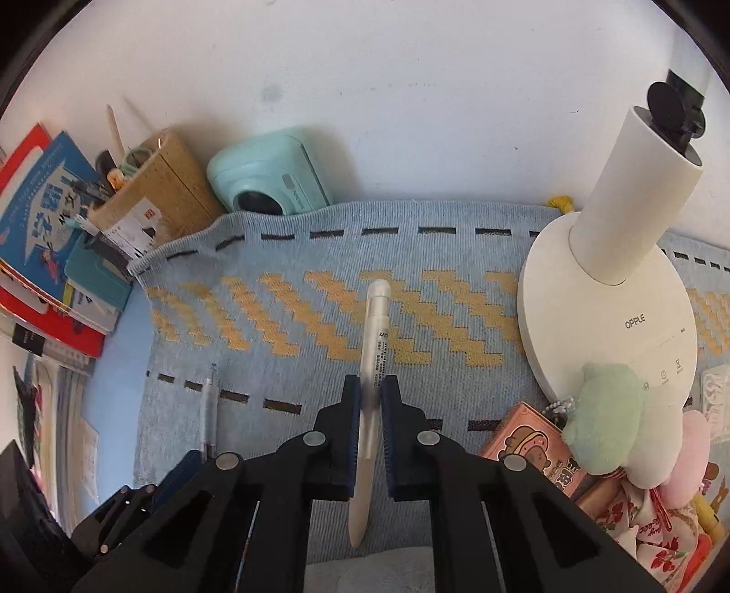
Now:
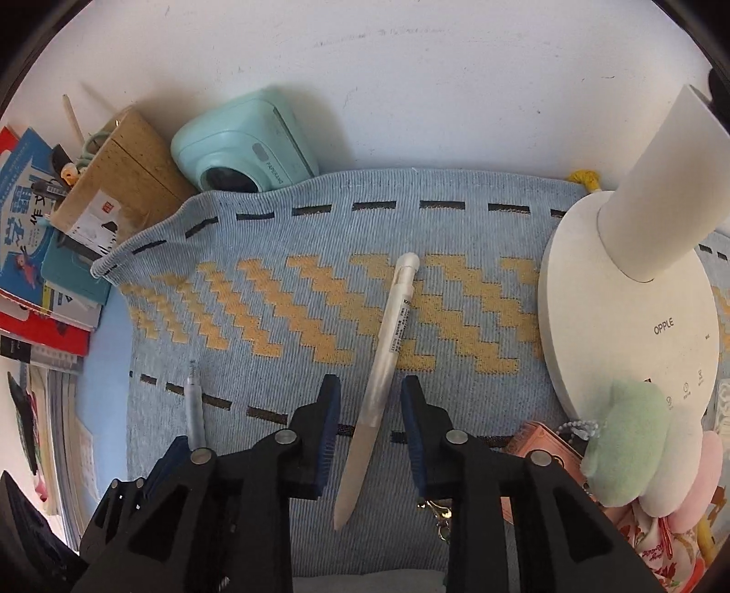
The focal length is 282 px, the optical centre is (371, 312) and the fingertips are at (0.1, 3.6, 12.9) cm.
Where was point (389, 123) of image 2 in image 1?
[394, 160]
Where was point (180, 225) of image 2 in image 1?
[212, 238]
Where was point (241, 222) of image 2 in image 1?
[264, 241]
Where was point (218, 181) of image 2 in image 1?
[248, 203]
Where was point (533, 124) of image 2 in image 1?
[512, 158]
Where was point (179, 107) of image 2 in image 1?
[216, 135]
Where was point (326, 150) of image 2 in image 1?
[340, 182]
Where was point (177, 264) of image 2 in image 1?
[204, 275]
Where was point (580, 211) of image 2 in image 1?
[553, 230]
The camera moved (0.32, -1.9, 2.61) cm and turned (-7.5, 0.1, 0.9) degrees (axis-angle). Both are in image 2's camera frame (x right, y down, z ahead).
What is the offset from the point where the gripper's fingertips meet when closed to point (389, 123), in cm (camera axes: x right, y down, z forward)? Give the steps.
Match in image 1: (394, 160)
Lens distortion: too large to triangulate
Depth by eye ≈ 13.3 cm
Right of the camera ≈ 1.0 cm
Down from the camera ≈ -10.7 cm
From the fingertips = (right, down, depth) − fingertips = (1.0, -10.7, 13.3) − (0.1, 3.6, 12.9) = (0.9, -14.3, 0.4) cm
Is that point where the fingertips would close? no
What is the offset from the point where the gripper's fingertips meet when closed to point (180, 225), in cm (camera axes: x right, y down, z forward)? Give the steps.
Match in image 1: (212, 238)
Lens distortion: too large to triangulate
Depth by eye ≈ 13.7 cm
Right of the camera ≈ -11.6 cm
Down from the camera ≈ -5.3 cm
From the fingertips = (right, down, depth) − fingertips = (-11.6, -5.3, 13.7) − (0.1, 3.6, 12.9) = (-11.7, -8.9, 0.8) cm
Is that point where the fingertips would close? no
